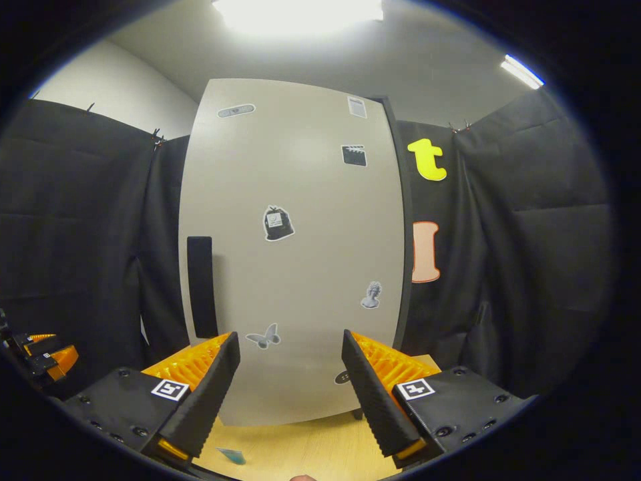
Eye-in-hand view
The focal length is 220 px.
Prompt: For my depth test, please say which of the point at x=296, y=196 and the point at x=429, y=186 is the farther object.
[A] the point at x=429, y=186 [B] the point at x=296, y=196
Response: [A]

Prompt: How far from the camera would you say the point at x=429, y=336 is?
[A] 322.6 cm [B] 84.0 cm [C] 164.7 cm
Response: [B]

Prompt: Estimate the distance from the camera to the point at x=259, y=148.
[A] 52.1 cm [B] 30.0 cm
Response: [B]

